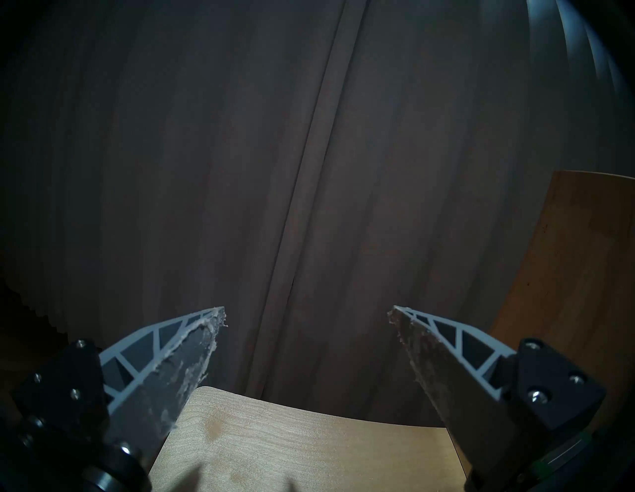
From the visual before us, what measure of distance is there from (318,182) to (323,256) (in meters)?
0.248

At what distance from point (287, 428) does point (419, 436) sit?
0.616 ft

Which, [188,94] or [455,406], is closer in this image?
[455,406]

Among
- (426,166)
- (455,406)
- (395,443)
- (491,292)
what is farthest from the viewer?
(491,292)

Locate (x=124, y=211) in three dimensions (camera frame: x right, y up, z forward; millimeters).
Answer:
(-682, 119, 789)

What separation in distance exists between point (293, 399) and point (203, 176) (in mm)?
953

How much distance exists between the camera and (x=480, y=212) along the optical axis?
0.801 metres

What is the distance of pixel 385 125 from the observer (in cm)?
74.0

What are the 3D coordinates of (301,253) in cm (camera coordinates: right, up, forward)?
(-4.1, -3.0, 82.9)

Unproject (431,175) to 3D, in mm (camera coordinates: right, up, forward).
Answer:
(393, 230, 777)

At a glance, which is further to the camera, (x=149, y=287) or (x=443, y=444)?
(x=149, y=287)

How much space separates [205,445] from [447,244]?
0.876 metres

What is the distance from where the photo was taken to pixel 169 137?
2.401ft

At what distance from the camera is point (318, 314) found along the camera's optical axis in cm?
88.4

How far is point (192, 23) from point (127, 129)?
41.9 centimetres

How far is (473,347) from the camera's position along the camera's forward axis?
0.249 feet

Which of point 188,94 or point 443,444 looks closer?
point 443,444

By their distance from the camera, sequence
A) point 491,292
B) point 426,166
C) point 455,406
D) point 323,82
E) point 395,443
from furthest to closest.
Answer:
point 491,292 > point 426,166 > point 323,82 > point 395,443 > point 455,406

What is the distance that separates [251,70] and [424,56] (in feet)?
1.826

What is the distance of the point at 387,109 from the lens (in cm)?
72.9

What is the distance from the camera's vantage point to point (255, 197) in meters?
0.779

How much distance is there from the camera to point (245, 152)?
74.6cm

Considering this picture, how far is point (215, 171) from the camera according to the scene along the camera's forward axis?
0.760m
